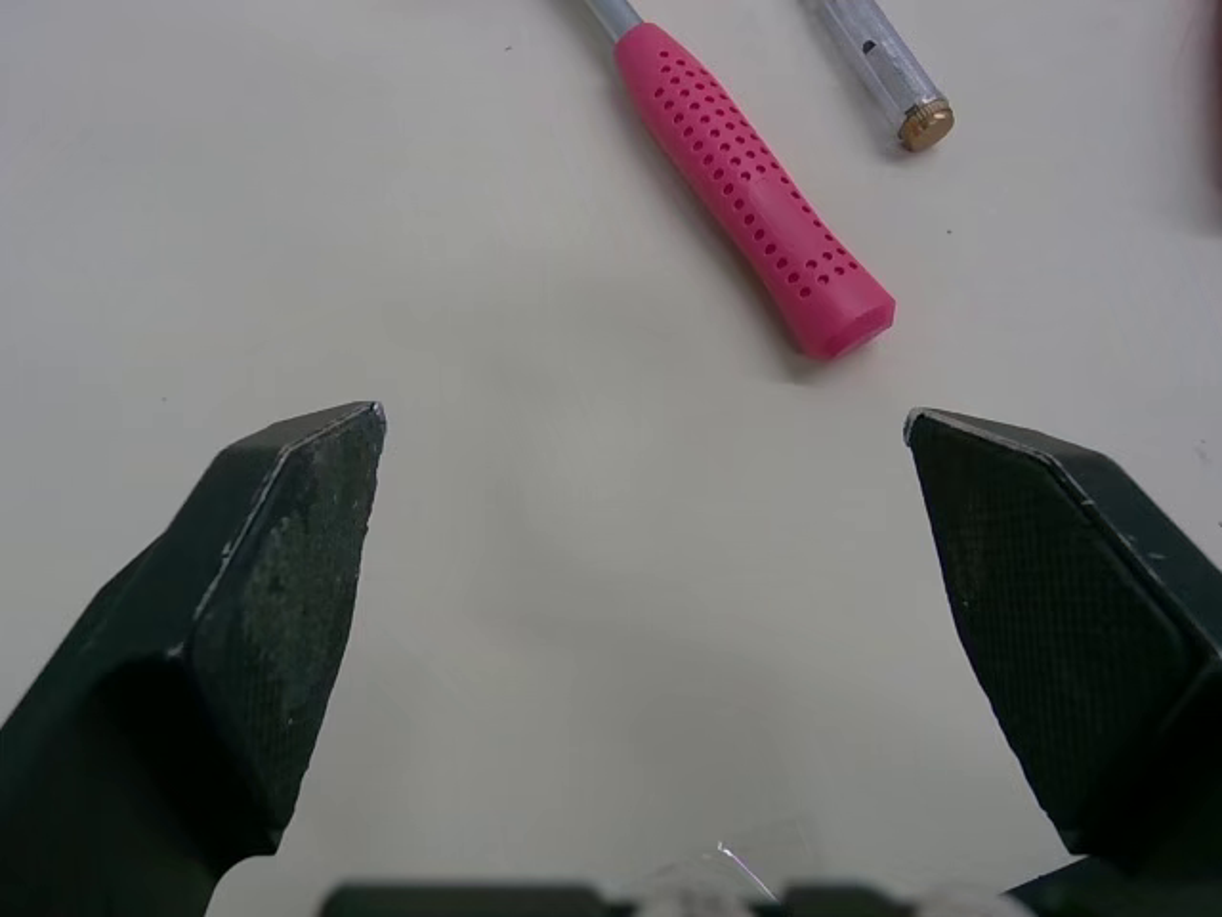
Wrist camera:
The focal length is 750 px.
How wide is the pink perforated handle at (833, 306) where the fingers would close on it? Answer in centimetres. Return JSON.
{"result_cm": 2.0}
